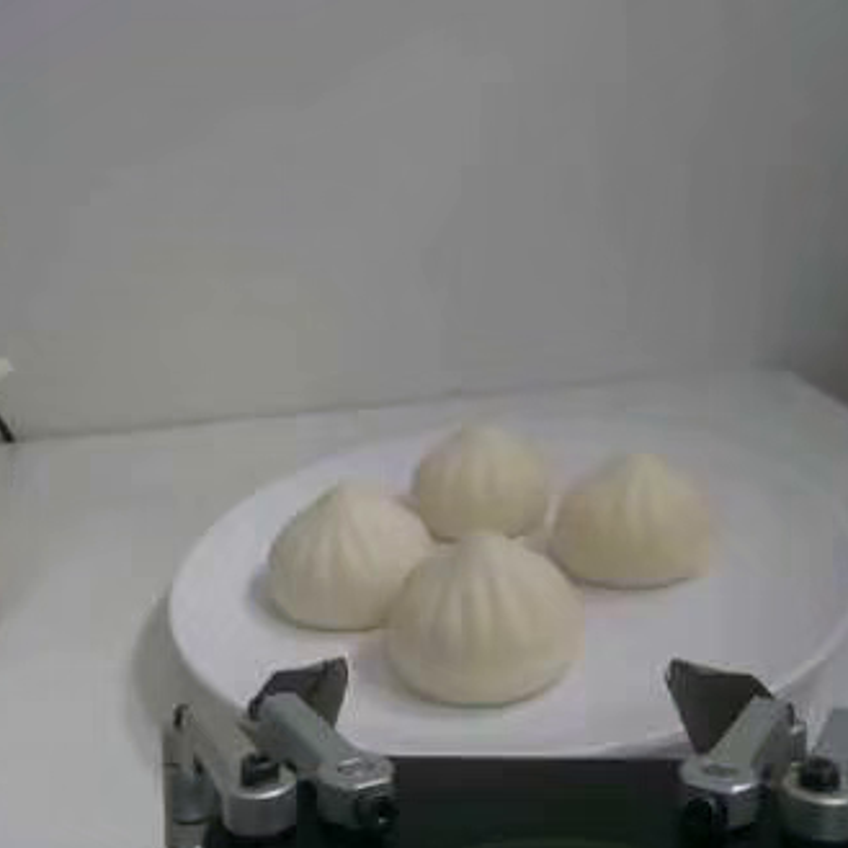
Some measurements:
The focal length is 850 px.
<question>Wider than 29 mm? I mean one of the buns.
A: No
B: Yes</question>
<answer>B</answer>
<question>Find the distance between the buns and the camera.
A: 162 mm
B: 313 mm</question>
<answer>B</answer>
